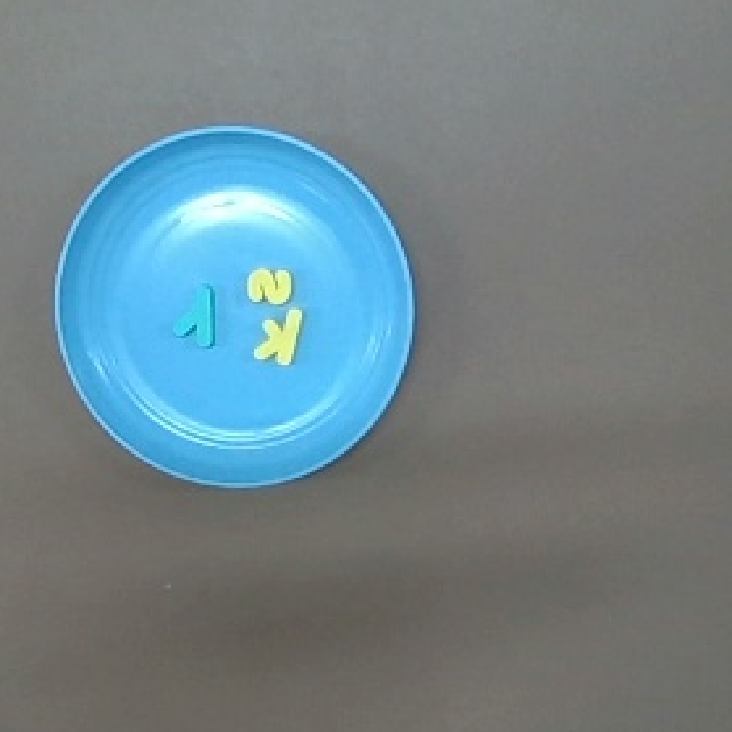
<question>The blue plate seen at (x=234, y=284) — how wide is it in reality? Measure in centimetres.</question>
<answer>About 19.7 cm</answer>
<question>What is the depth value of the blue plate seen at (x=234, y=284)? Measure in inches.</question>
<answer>About 22.6 in</answer>
